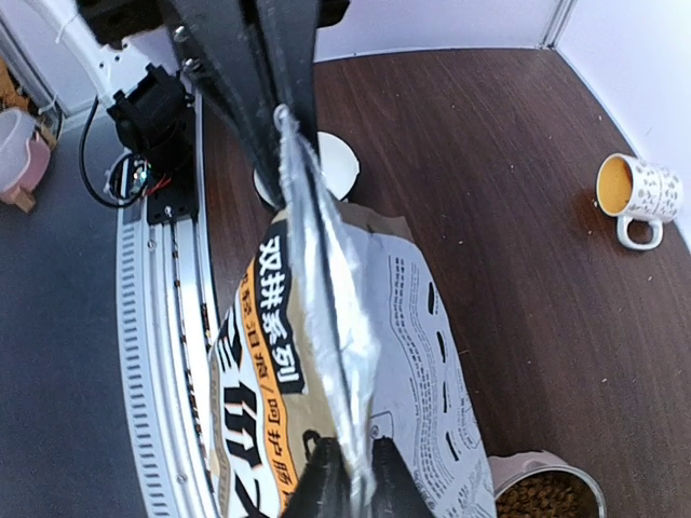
In this photo, of the spot at pixel <397, 239> and the spot at pixel <293, 118>, the one closer to the camera is the spot at pixel <293, 118>.
The distance from the spot at pixel <622, 86> to the spot at pixel <433, 301> is 65.8 cm.
In this image, the depth of the spot at pixel <356, 431> is roughly 7.8 cm.
Weighing the spot at pixel <546, 267> against the spot at pixel <622, 86> for camera distance, the nearer is the spot at pixel <546, 267>.
As the crow flies, the spot at pixel <293, 118> to the spot at pixel <546, 267> is 41.4 cm.
